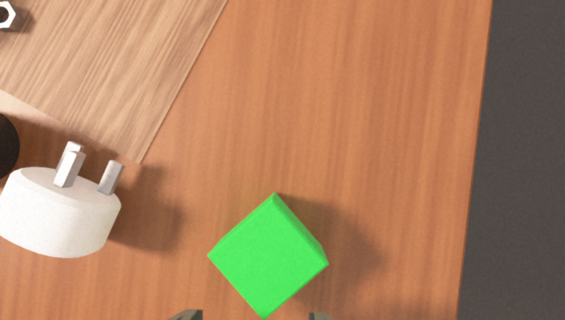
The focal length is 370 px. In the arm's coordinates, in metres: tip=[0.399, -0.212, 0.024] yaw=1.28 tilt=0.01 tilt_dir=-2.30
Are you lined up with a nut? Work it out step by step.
Nut: at (12, 19)
Where the gripper would land: (256, 312)
Offset right in the picture: about -0.127 m
Offset up in the picture: about 0.131 m
Picture right, in the arm's axes = (cos(yaw), sin(yaw)) = (cos(1.28), sin(1.28)) = (0.287, 0.958)
Picture up, in the arm's axes = (-sin(yaw), cos(yaw)) = (-0.958, 0.287)
Move = offset right * picture right + offset up * picture up = -0.127 * (0.287, 0.958) + 0.131 * (-0.958, 0.287) = (-0.162, -0.084) m
New position = tip + move = (0.399, -0.212) + (-0.162, -0.084) = (0.237, -0.296) m
Length of the move = sqrt((-0.162)^2 + (-0.084)^2) = 0.182 m
Lined up (within 0.02 m)? 0.182 >= 0.02, so no
